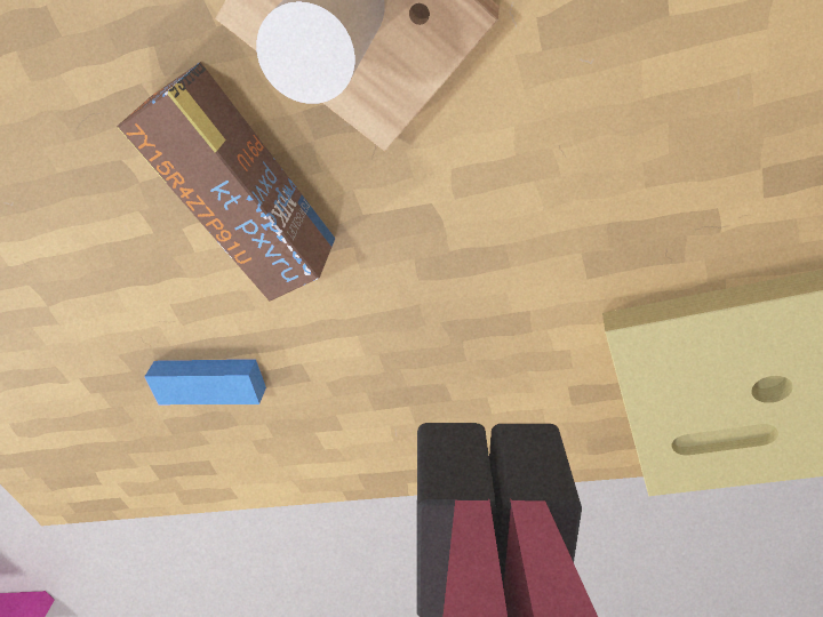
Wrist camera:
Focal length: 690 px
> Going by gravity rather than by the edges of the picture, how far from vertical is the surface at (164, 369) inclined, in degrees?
around 0 deg
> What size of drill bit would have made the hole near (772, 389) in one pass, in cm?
around 1.9 centimeters
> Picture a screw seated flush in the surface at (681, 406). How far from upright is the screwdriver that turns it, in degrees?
around 0 deg
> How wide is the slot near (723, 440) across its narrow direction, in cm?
around 1.7 centimeters
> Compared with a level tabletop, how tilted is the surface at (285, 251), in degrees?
around 0 deg
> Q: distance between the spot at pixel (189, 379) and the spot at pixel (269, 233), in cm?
around 13.6 centimeters
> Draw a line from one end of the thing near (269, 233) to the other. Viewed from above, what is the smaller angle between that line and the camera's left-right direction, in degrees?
around 58 deg
